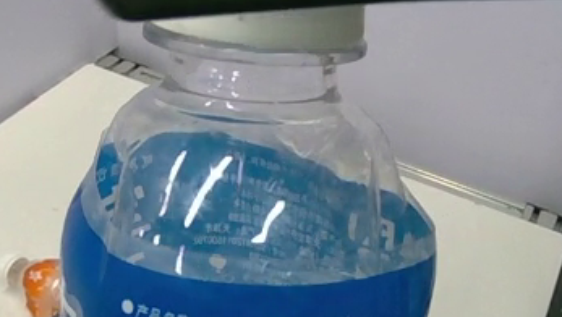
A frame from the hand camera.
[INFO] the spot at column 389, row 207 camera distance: 0.099 m
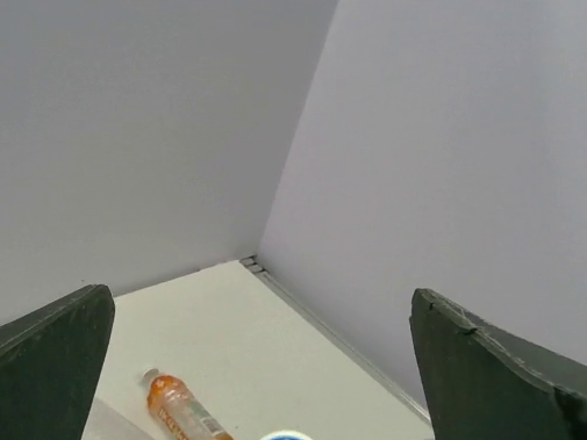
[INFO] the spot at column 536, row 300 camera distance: 0.847 m
